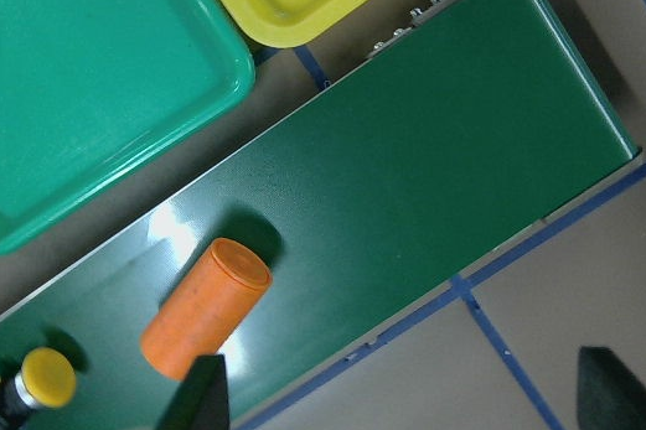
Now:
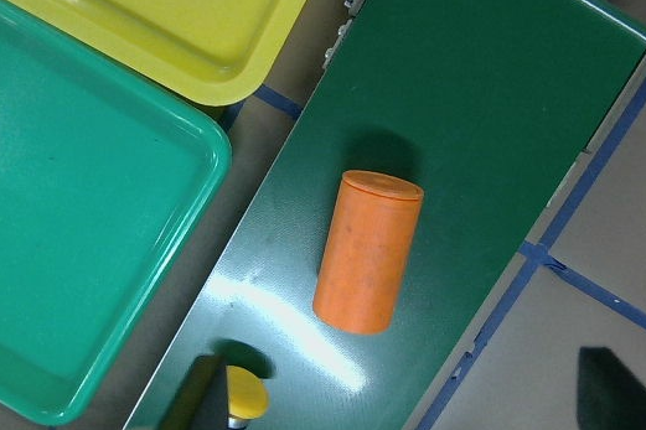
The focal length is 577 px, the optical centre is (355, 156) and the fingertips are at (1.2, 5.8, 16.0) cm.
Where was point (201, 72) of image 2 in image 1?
[258, 7]
